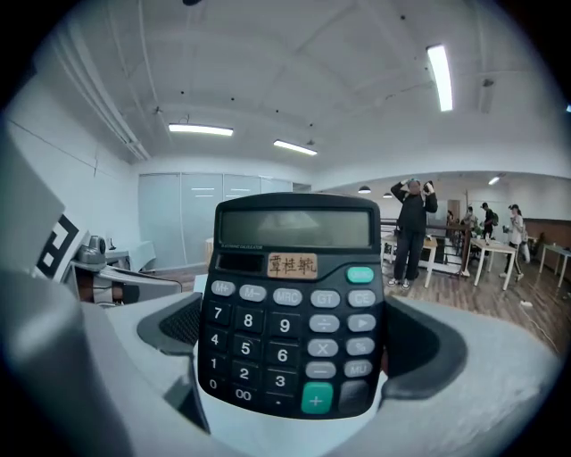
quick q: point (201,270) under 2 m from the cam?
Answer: No
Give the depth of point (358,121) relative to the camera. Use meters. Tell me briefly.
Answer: That's 2.74 m.
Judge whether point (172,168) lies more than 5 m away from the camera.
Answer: No
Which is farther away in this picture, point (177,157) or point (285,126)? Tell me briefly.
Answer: Point (285,126) is the farther one.
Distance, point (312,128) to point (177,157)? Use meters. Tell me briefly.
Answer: The distance is about 3.62 m.
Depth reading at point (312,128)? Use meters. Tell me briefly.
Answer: About 3.23 m.
